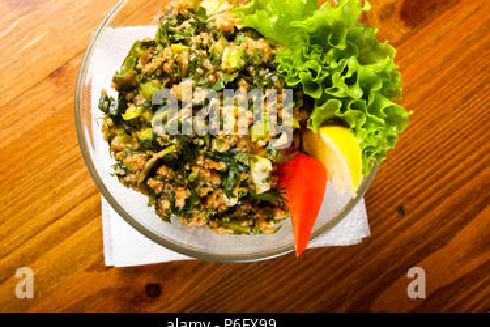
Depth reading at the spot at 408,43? 45.9 centimeters.
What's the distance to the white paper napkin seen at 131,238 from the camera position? 43.2 centimeters.
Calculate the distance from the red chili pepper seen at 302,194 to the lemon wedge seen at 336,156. 3.0 centimeters.
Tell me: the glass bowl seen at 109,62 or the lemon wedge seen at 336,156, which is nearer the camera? The lemon wedge.
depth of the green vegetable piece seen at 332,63 34.6 centimeters.
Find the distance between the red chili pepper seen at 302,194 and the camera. 35.5 centimeters.
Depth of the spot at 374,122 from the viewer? 34.2 centimeters.
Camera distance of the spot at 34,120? 46.0 centimeters.
